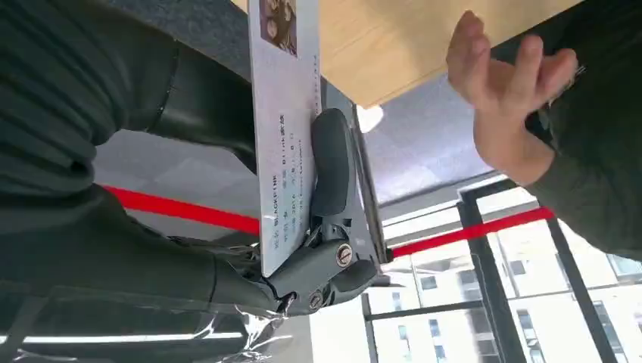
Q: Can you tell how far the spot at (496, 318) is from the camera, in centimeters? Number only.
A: 293.2
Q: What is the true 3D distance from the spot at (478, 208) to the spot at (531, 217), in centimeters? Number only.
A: 231.0
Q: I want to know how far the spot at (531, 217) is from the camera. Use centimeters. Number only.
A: 125.1
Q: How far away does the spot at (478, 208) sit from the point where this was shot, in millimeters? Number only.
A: 3405
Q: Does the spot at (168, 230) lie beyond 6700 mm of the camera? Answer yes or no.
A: no
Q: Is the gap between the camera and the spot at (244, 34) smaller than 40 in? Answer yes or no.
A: no
